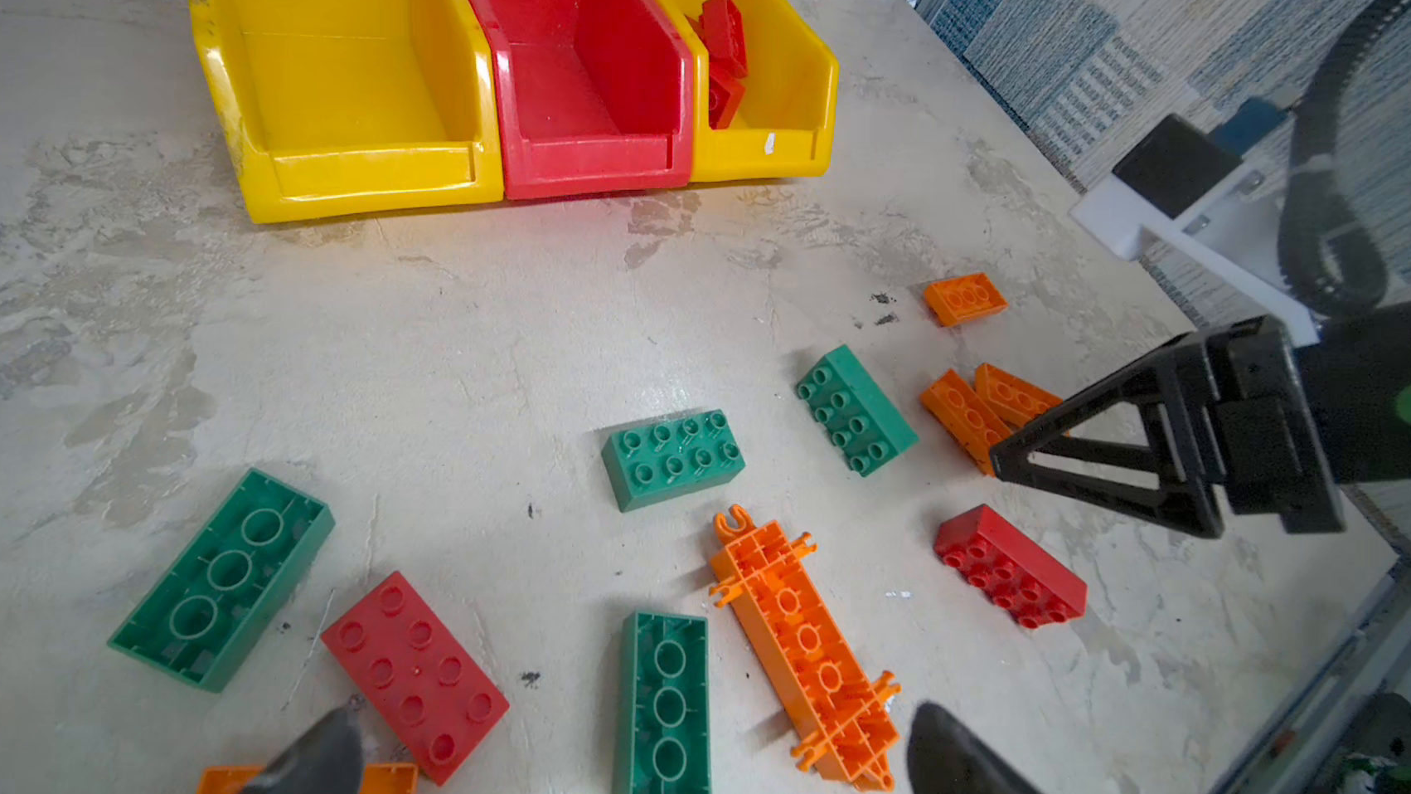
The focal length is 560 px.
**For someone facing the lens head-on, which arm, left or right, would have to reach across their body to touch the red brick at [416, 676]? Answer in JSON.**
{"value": "left"}

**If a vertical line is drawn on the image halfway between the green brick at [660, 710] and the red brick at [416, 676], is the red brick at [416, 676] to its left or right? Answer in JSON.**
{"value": "left"}

